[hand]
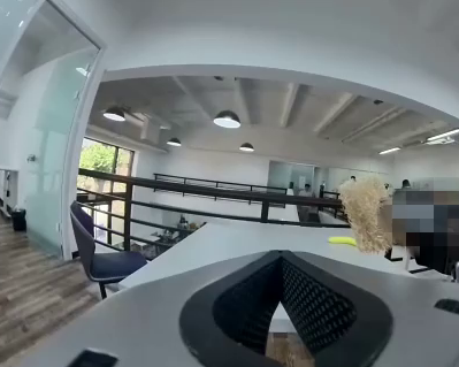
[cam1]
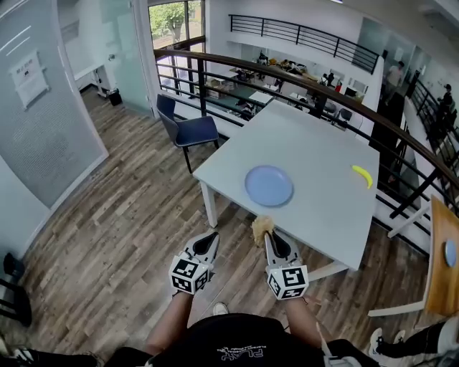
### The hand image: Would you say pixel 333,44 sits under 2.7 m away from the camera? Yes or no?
Yes.

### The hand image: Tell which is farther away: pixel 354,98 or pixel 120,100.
Probably pixel 120,100.

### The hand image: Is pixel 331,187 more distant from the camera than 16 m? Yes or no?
No.

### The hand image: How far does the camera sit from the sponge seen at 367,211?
It's about 0.14 m away.

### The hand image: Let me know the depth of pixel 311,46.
Pixel 311,46 sits about 1.35 m away.

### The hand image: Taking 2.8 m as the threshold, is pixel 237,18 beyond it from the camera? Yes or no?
No.

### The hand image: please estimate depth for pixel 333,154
It's 6.23 m away.

